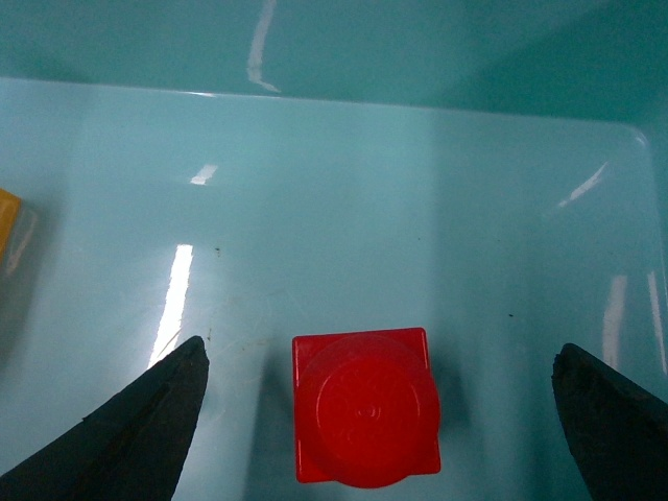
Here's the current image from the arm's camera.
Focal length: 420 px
- Determine the left-right offset of the red block from the fingertips.
- Approximately 0.2 inches to the left.
